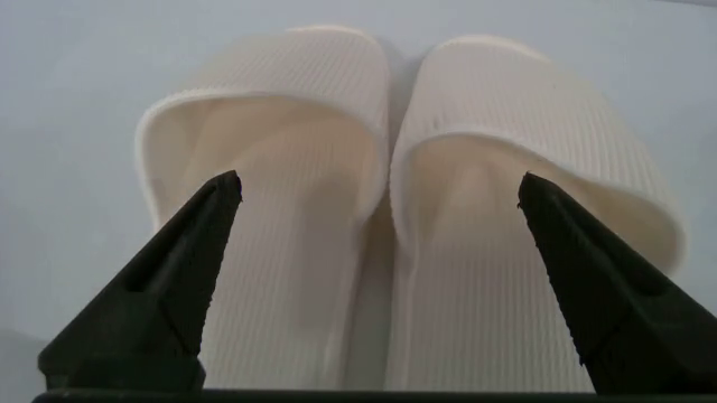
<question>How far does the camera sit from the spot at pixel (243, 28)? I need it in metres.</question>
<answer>around 0.27 m</answer>
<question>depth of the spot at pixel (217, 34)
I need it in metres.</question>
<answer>around 0.27 m</answer>
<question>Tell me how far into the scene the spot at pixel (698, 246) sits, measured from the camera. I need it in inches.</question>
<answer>around 7 in</answer>
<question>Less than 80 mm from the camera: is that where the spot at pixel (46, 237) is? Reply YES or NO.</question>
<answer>NO</answer>
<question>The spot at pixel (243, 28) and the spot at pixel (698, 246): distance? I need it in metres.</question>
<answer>around 0.31 m</answer>
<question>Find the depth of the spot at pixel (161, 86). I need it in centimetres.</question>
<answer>around 26 cm</answer>
